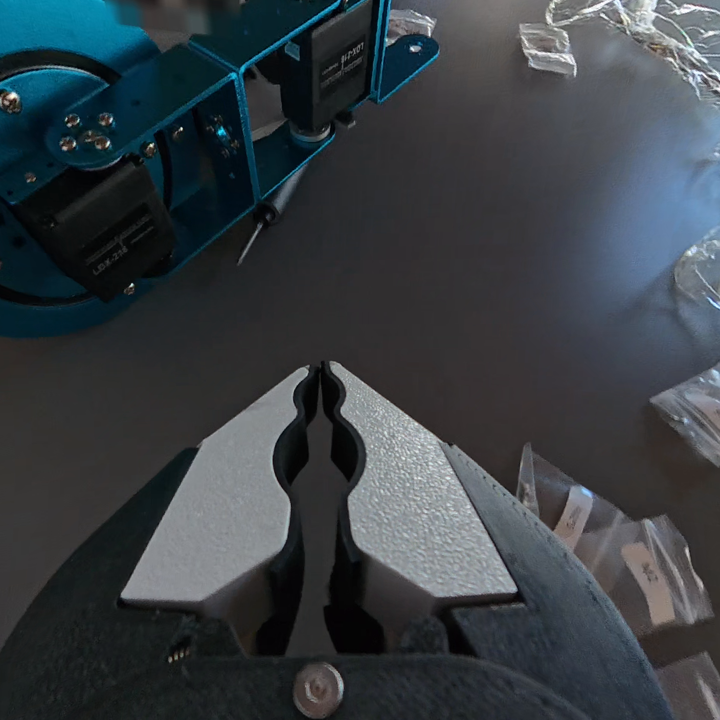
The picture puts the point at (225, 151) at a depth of 0.17 metres.
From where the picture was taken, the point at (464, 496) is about 0.08 metres away.
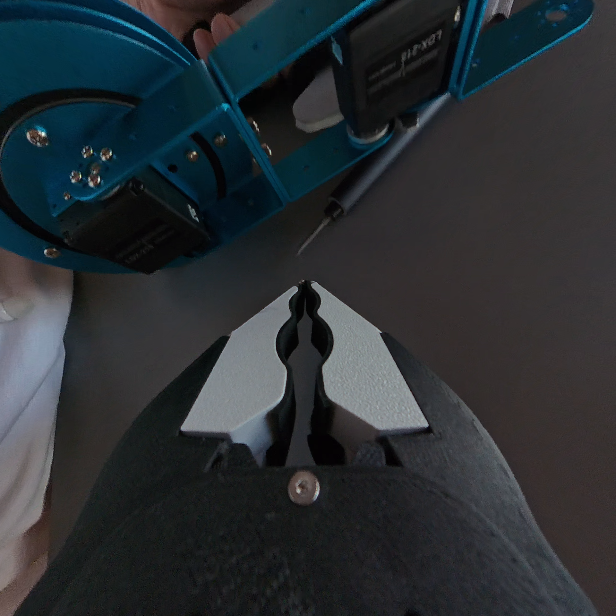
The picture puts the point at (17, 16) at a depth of 0.07 metres.
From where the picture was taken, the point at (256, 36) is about 0.08 metres away.
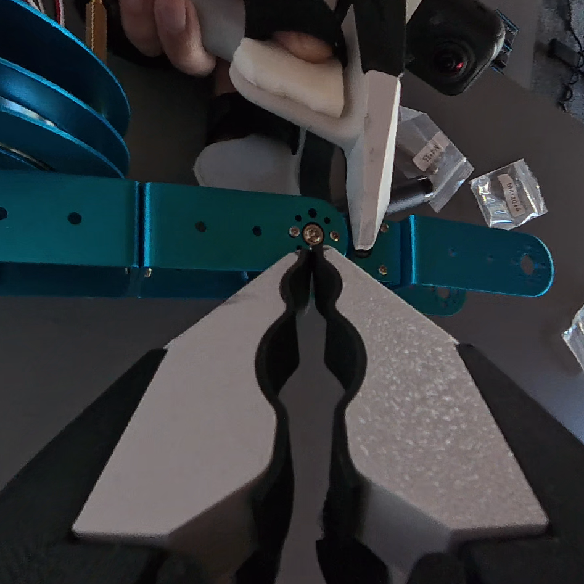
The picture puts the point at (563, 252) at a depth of 0.34 metres.
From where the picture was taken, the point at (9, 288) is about 0.18 metres away.
